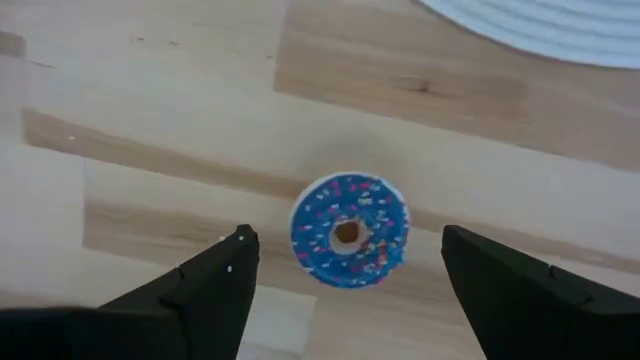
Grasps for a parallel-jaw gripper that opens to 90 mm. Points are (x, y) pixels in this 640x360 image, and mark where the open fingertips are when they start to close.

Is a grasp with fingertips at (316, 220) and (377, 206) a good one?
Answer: No

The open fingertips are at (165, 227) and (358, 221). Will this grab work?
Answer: No

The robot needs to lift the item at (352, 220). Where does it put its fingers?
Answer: [[268, 234], [429, 209]]

